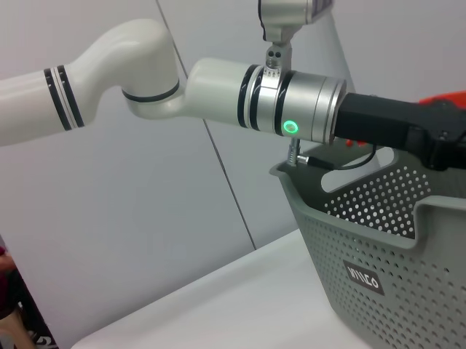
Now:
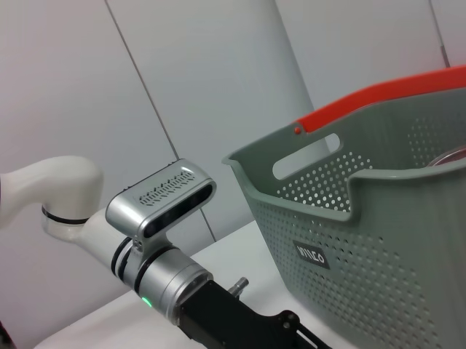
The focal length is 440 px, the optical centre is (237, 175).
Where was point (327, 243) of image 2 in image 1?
[383, 268]
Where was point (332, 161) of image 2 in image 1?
[385, 175]
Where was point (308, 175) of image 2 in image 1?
[358, 189]
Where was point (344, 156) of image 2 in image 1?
[398, 171]
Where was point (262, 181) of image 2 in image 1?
[310, 193]
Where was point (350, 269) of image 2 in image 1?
[408, 298]
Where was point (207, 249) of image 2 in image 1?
[247, 258]
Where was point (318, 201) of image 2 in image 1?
[368, 217]
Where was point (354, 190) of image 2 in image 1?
[421, 217]
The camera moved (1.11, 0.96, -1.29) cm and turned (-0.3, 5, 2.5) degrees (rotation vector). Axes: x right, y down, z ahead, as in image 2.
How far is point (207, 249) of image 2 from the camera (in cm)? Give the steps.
Match in image 1: (247, 258)
Lens distortion: small
Corrected for the turn = (247, 258) rotated by (0.3, -5, -2.5) degrees = (212, 256)
Disparity in y = 256 - 249 = 7 px, too small to triangulate
Depth: about 83.2 cm
